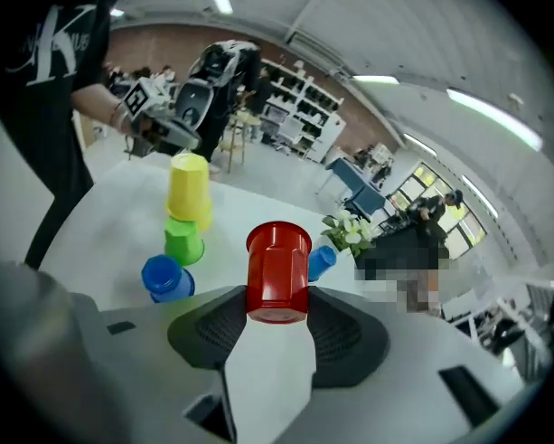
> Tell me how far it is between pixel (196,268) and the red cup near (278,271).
It's about 0.6 ft.
